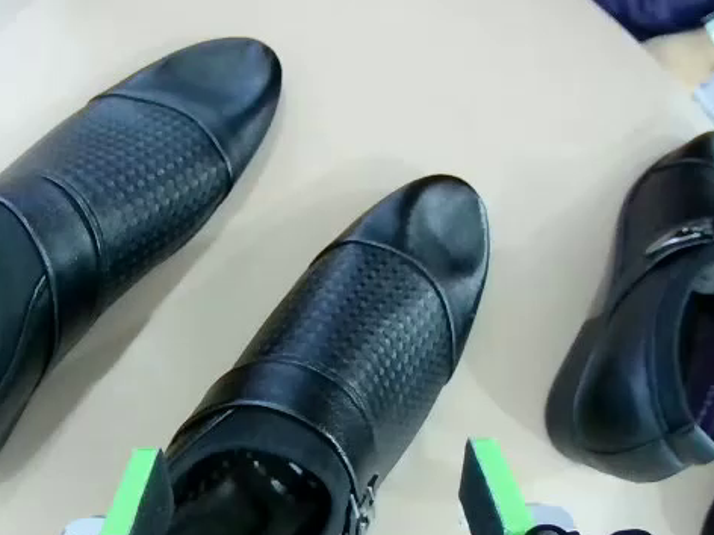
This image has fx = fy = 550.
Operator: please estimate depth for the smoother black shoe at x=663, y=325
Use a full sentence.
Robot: The smoother black shoe at x=663, y=325 appears at a camera distance of 9.2 inches.
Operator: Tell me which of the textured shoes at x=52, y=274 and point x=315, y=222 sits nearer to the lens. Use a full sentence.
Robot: Looking at the textured shoes at x=52, y=274 and point x=315, y=222, what sits nearer the lens is the textured shoes at x=52, y=274.
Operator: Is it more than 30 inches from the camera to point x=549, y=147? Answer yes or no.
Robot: No
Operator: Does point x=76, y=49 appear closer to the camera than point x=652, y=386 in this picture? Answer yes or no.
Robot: No
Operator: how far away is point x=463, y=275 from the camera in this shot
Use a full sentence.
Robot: In this image, the depth of point x=463, y=275 is roughly 10.1 inches.
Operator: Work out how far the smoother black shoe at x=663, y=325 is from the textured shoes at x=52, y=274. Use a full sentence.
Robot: The actual distance between the smoother black shoe at x=663, y=325 and the textured shoes at x=52, y=274 is close to 10.2 inches.
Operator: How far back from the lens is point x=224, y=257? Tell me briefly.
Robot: Point x=224, y=257 sits 10.4 inches from the camera.
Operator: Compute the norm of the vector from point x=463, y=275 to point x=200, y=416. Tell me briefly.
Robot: From point x=463, y=275 to point x=200, y=416 it is 5.5 inches.
